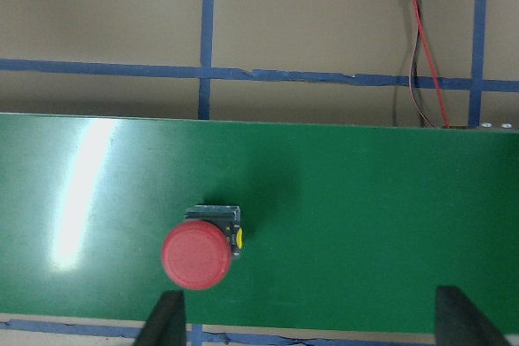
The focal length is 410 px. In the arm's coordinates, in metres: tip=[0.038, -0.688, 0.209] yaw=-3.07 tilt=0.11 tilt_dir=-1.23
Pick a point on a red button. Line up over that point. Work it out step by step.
Red button: pixel (197, 254)
Spot straight below the gripper: (300, 231)
Gap right in the picture: about -0.061 m
Gap up in the picture: about -0.002 m
Picture right, in the arm's axes = (cos(yaw), sin(yaw)) = (cos(-3.07), sin(-3.07)) = (-0.997, -0.072)
Picture up, in the arm's axes = (-sin(yaw), cos(yaw)) = (0.072, -0.997)
Move = gap right * picture right + gap up * picture up = -0.061 * (-0.997, -0.072) + (-0.002) * (0.072, -0.997) = (0.061, 0.006) m
Target = tip + move = (0.038, -0.688) + (0.061, 0.006) = (0.099, -0.682) m
Distance to move = sqrt(0.061^2 + 0.006^2) = 0.061 m
Lined up before moving (within 0.02 m)? 0.061 >= 0.02, so no
